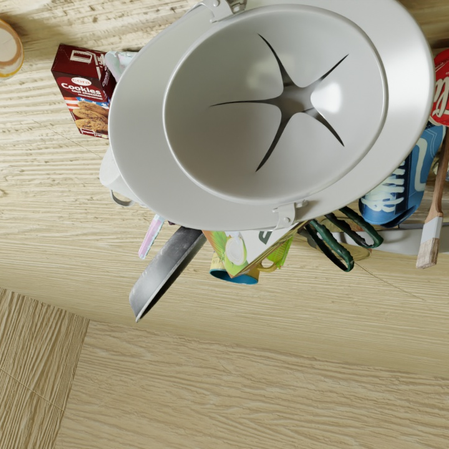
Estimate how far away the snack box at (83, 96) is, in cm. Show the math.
Edge pixels: (83, 47), (83, 134)
True span ≈ 9.7 cm
Span in the image = 134 − 47 = 87 px
Focal length ≈ 570 px
Distance from the camera = focal length × true span ÷ span in the image = 570 × 9.7 ÷ 87 = 63.6 cm
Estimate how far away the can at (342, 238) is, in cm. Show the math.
Edge pixels: (322, 216), (363, 260)
True span ≈ 9.4 cm
Span in the image = √((363 − 322)² + (260 − 216)²) = 60 px
Distance from the camera = focal length × true span ÷ span in the image = 570 × 9.4 ÷ 60 = 89.3 cm
